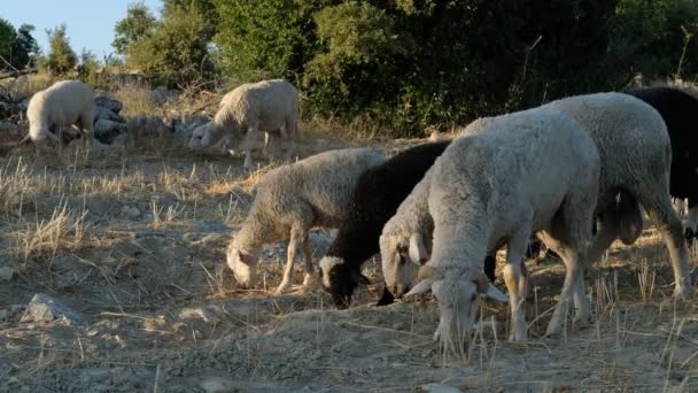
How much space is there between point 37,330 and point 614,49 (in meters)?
19.1

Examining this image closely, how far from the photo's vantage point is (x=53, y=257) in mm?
8867

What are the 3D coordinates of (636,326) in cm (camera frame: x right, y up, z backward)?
(190, -86, -645)

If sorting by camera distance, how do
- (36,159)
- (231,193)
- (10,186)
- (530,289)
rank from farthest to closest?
(36,159) > (231,193) > (10,186) > (530,289)

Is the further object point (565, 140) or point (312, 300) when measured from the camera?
point (312, 300)

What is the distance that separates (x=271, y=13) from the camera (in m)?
21.2

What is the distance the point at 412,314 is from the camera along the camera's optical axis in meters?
6.77

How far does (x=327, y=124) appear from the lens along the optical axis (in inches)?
821

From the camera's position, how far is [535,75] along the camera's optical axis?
21.4 m

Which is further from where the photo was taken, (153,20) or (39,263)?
(153,20)

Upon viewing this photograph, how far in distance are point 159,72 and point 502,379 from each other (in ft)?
71.5

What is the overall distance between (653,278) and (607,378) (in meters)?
2.41

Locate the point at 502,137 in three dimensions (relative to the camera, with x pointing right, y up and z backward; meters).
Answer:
(1.03, 0.40, -6.54)

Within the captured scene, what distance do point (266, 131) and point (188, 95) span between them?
17.1ft

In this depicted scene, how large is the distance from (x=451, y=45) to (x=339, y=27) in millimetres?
2896

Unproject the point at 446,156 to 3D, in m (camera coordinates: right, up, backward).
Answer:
(0.66, 0.27, -6.59)

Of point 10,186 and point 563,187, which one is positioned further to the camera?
point 10,186

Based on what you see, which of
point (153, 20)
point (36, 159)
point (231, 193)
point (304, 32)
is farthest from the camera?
point (153, 20)

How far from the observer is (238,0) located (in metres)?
21.9

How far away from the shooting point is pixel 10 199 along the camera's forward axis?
10.3 meters

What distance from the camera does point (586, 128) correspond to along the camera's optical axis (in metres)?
7.23

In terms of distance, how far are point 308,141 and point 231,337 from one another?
1292 centimetres

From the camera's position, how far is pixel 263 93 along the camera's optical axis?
55.0 feet
